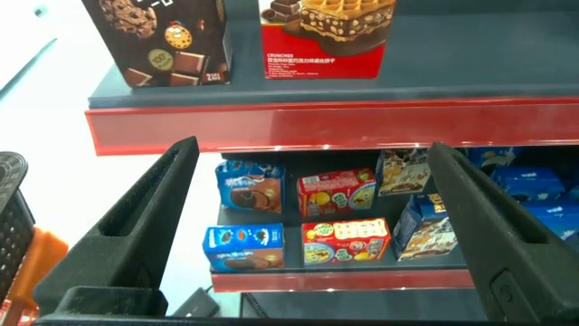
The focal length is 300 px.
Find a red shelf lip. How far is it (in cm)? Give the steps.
Pixel: (327, 122)
Edges: (331, 102), (333, 149)
Size in the image = sqrt((333 - 331)**2 + (149 - 102)**2) = 47 px
Actual size ~ 3.7 cm
Depth = focal length * actual size / size in the image = 300 * 3.7 / 47 = 23.6 cm
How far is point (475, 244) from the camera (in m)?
0.093
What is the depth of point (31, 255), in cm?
27.1
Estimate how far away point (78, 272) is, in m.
0.069
